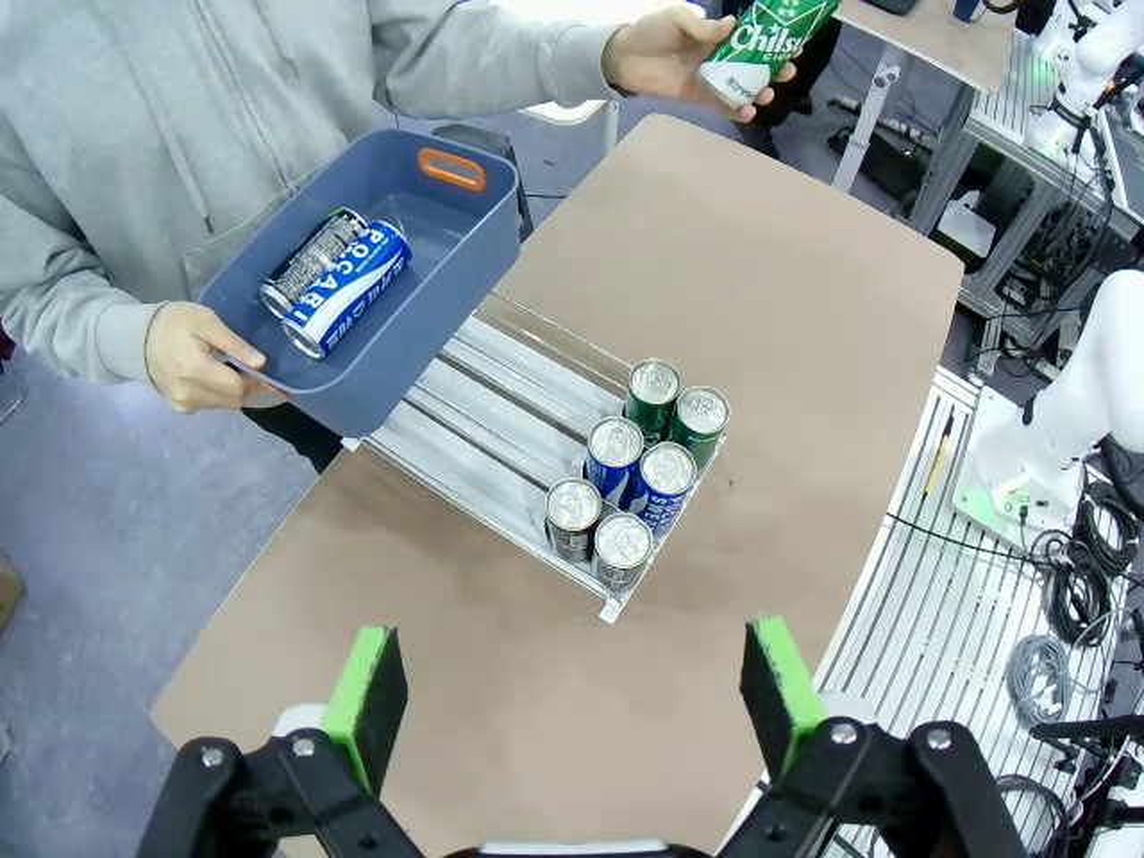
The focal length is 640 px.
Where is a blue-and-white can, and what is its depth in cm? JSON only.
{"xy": [665, 483], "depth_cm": 57.5}
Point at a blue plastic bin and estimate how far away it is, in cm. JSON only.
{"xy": [447, 192], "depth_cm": 61.1}
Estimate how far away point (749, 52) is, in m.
0.440
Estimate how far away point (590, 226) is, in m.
0.900
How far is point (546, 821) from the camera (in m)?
0.566
